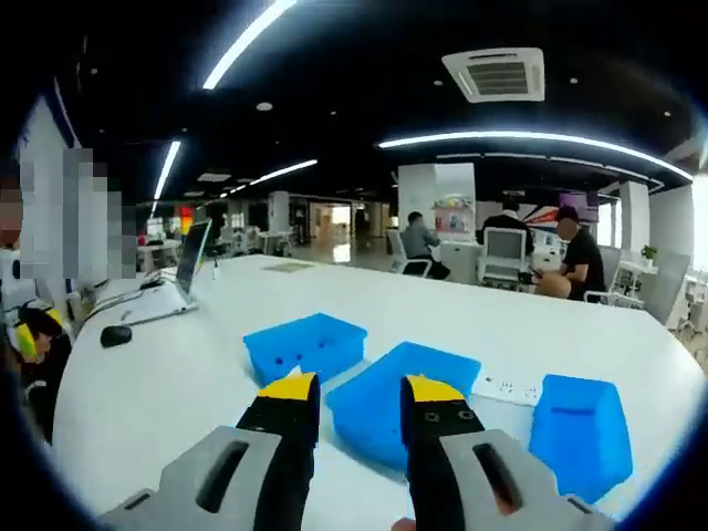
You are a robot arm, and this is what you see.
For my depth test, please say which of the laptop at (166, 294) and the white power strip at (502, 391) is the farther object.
laptop
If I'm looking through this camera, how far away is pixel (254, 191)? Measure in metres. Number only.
4.82
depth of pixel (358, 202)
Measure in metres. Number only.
4.64
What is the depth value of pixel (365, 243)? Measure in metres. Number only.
4.56
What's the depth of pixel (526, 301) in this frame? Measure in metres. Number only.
0.61
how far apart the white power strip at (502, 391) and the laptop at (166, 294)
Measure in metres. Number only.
0.93
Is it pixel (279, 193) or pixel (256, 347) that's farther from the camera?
pixel (279, 193)
